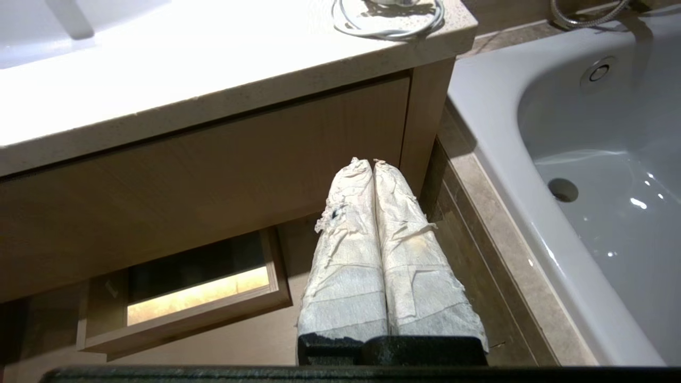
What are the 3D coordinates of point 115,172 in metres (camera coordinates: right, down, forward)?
(-0.295, -0.027, 0.449)

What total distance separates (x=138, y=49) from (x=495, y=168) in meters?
0.539

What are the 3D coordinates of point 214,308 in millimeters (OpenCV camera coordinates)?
(-267, 243, 725)

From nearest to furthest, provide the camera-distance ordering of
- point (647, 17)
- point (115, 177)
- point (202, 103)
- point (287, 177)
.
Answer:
point (202, 103) < point (115, 177) < point (287, 177) < point (647, 17)

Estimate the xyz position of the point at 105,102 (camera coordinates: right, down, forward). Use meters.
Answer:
(-0.256, -0.098, 0.371)

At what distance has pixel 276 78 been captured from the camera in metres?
0.376

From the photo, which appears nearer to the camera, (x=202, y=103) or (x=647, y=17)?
(x=202, y=103)

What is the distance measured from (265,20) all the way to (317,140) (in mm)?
173

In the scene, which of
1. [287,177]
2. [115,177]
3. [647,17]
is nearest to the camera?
[115,177]

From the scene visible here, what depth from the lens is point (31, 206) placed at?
45.8 cm

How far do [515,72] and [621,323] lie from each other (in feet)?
1.516

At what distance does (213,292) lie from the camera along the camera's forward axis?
92.0 cm

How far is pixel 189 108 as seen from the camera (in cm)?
37.7

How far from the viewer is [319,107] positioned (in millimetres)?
457

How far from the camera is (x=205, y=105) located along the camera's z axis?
379 mm

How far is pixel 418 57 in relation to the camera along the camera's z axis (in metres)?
0.406

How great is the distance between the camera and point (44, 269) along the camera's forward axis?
62.3 cm

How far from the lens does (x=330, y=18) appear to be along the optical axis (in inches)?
16.33

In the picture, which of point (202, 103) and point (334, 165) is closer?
point (202, 103)

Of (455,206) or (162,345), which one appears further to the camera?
(162,345)

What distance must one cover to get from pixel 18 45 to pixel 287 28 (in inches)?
24.06

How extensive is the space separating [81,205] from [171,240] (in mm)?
198

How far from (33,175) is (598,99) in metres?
1.079
